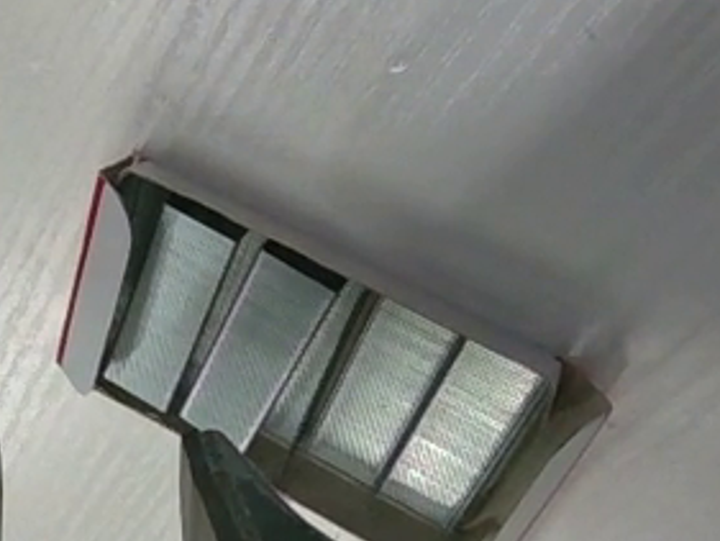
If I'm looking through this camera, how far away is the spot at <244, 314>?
16.3cm

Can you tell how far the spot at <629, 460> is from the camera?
16.4cm

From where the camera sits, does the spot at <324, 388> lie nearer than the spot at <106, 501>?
Yes

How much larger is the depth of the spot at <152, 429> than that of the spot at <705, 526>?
2.6cm

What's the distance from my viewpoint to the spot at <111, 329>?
16.8cm

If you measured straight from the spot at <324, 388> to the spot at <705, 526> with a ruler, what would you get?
5.5cm

